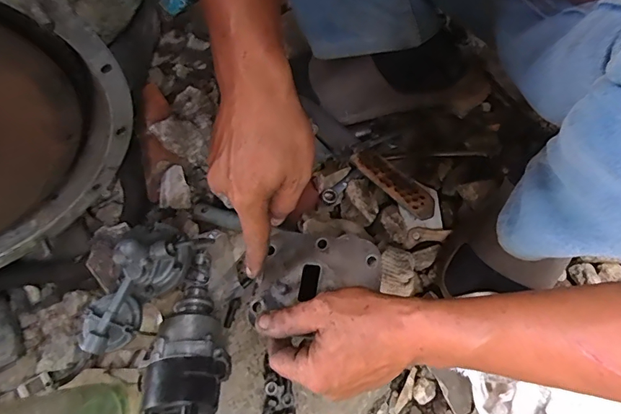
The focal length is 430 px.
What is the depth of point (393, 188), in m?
0.523
